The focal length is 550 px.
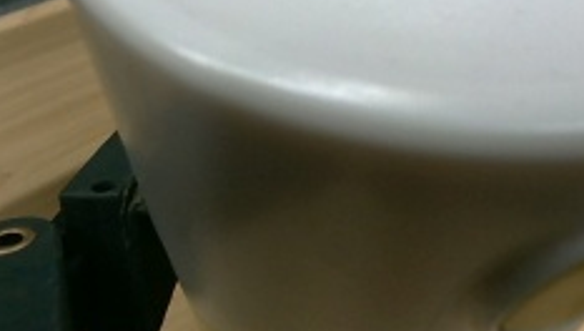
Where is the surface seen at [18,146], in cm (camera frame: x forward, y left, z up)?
(28.0, 13.7, 1.0)

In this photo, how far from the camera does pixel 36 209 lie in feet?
0.836

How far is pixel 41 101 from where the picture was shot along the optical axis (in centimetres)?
30.4

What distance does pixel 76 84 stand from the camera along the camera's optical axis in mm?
314

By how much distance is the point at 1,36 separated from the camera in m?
0.346

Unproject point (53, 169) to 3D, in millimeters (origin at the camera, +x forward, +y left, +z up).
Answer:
(271, 115, -1)

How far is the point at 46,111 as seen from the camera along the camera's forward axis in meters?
0.299

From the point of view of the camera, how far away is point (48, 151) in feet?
0.914

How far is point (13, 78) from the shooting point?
318 mm

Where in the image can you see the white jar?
(439, 81)

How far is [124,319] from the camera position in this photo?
8.4cm
